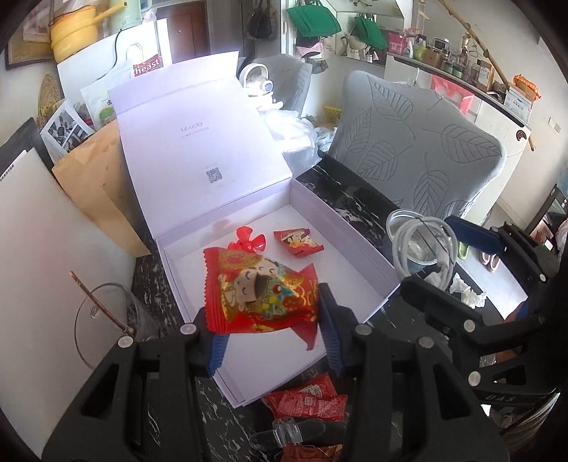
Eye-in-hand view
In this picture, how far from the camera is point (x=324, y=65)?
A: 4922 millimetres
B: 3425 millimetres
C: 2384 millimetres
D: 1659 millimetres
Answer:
D
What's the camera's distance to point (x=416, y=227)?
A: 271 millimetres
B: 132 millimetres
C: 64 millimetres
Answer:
B
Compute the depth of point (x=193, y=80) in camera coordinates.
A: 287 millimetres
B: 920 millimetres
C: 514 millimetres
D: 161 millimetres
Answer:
A
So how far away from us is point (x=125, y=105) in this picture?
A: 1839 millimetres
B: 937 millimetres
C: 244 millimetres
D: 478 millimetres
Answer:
C
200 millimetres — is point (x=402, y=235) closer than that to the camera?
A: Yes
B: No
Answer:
A
